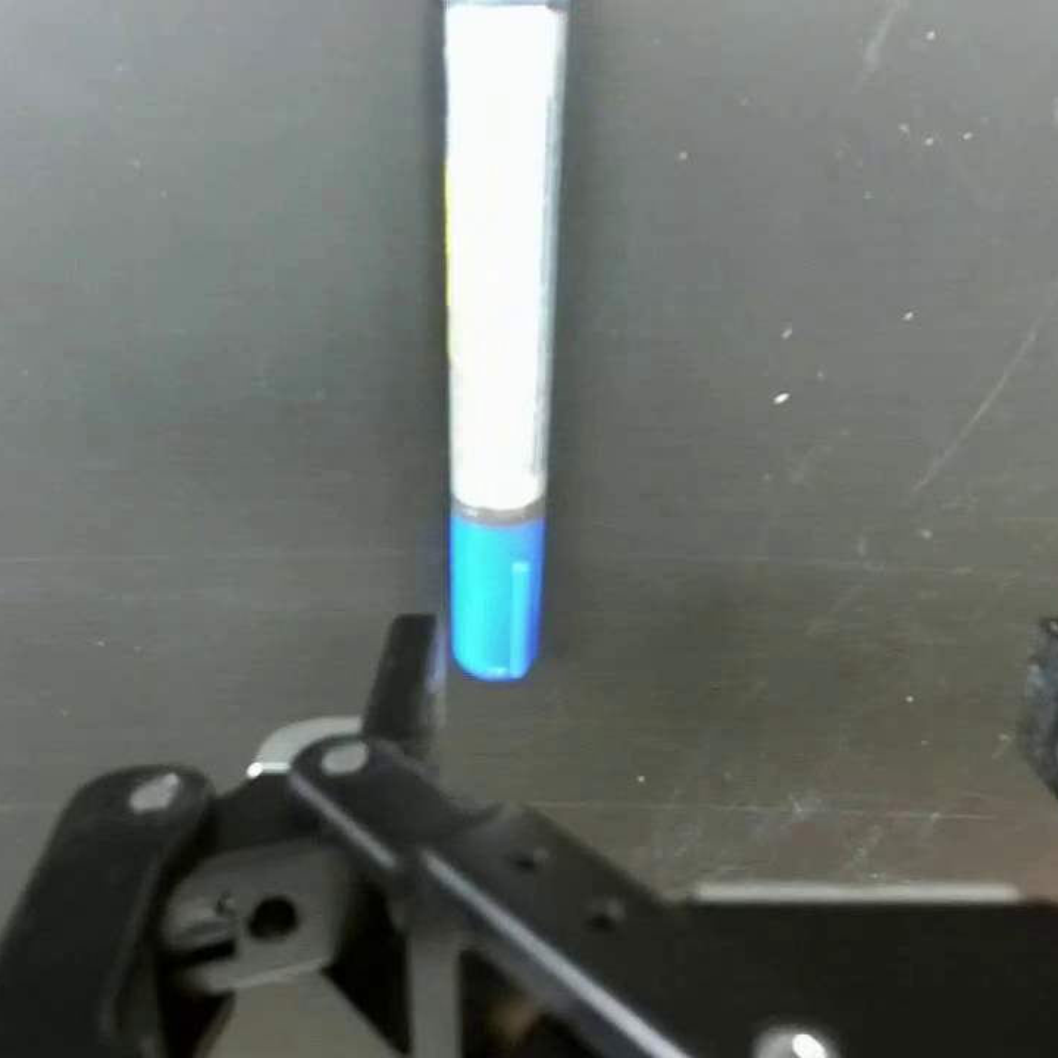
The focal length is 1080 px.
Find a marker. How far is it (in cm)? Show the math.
Position in the image: (497, 578)
Edges: (447, 340), (550, 340)
Apparent size = 550 - 447 = 103 px
Physical size ≈ 1.8 cm
Depth = focal length · physical size / apparent size = 1080 · 1.8 / 103 = 18.9 cm
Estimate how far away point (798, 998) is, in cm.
7.4
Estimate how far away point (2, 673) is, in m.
0.218
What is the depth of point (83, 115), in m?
0.175
